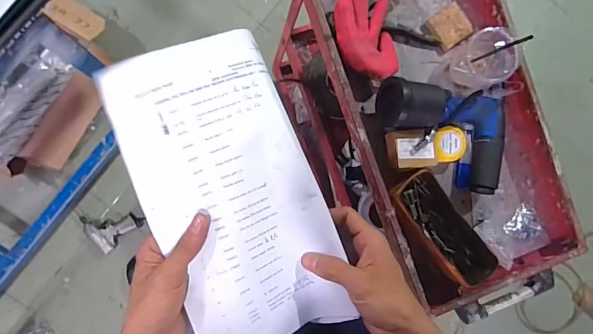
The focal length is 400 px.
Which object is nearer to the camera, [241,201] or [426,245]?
[241,201]

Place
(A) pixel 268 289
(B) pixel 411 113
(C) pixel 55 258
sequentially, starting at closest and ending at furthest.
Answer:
(A) pixel 268 289, (B) pixel 411 113, (C) pixel 55 258

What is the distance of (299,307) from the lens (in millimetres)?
397

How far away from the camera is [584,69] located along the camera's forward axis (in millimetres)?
1530

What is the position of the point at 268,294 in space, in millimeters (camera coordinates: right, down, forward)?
(-27, 122, 379)

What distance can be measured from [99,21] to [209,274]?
1142 millimetres

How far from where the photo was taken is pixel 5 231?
1.320 metres

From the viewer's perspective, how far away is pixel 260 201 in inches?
14.88

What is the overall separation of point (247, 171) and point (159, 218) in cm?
9.2

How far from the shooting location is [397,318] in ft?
1.152

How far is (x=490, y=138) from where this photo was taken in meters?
0.746

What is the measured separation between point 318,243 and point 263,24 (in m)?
1.185

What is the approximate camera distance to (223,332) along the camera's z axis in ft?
1.188

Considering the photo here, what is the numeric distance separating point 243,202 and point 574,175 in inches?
71.27

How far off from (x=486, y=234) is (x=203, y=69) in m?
0.638

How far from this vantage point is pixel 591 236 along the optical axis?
59.21 inches

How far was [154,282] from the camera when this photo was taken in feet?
1.108

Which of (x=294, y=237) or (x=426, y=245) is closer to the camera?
(x=294, y=237)

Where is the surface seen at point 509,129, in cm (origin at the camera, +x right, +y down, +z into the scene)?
(42.1, -7.4, 79.5)

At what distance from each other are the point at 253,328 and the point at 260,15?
4.076 ft

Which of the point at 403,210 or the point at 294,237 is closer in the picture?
the point at 294,237

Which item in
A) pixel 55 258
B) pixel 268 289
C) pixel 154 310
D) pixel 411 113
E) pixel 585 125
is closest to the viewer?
pixel 154 310

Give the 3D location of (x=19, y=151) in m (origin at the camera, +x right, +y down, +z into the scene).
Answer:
(-0.778, -0.042, 1.134)
